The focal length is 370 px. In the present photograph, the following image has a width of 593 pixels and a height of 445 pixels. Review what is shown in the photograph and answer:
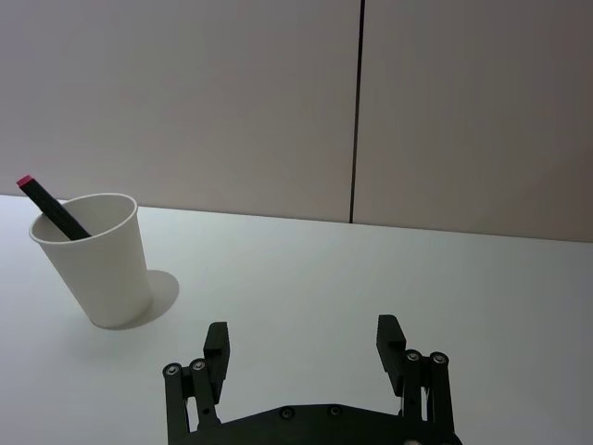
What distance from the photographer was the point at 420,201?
47.9 cm

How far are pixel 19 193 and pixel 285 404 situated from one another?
22.51 inches

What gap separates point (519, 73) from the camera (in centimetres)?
37.3

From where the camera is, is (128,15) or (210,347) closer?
(210,347)

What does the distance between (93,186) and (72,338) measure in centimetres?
28.9

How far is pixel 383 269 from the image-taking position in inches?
16.93

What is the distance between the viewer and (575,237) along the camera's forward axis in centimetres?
46.1

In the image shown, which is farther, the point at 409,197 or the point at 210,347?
the point at 409,197

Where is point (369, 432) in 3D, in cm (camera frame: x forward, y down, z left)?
(10.3, 6.0, -2.1)

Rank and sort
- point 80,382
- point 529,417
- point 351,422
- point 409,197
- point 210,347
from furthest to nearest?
point 409,197 → point 80,382 → point 529,417 → point 210,347 → point 351,422

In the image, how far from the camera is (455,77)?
0.388 metres

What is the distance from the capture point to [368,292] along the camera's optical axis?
1.312 feet

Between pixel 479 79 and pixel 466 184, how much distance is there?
0.125 meters

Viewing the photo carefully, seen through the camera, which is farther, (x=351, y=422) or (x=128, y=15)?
(x=128, y=15)

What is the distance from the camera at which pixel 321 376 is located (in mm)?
315

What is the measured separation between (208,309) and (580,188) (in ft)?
1.472

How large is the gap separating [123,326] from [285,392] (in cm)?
18.0

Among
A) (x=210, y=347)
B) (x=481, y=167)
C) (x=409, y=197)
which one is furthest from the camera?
(x=409, y=197)

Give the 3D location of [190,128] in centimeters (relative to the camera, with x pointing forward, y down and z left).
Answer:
(48.3, -12.6, 13.9)

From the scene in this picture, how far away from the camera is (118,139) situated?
0.512 metres

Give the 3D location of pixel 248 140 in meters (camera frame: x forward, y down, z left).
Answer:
(0.478, -0.108, 0.061)

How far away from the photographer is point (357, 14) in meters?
0.375

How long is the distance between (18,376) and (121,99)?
0.338m
